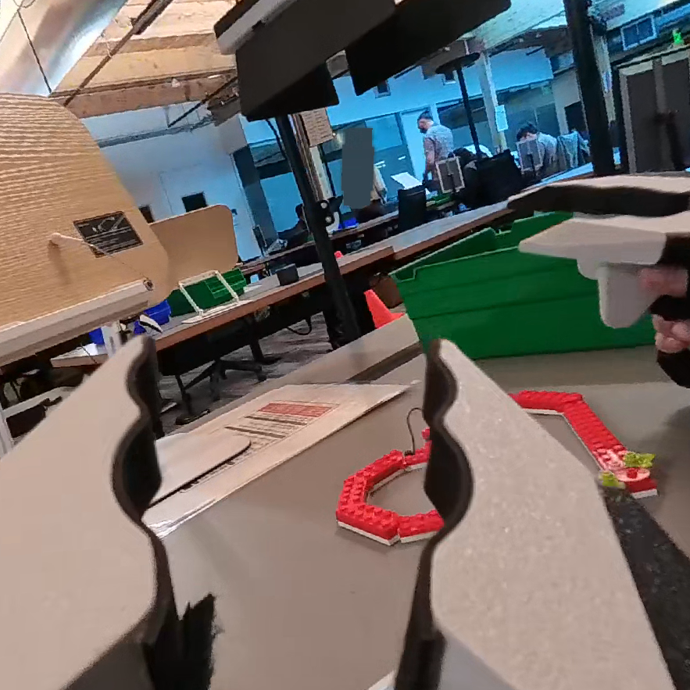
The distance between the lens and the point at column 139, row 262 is 63.0 cm.
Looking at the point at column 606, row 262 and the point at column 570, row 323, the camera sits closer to the point at column 606, row 262.
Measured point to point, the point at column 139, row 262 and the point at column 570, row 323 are 41.1 cm apart.
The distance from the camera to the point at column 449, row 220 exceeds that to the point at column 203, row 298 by 106.9 cm.
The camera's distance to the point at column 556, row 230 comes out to 33.3 cm.
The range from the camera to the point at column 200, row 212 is 211.1 cm.
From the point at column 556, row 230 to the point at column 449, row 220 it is 315.4 cm.
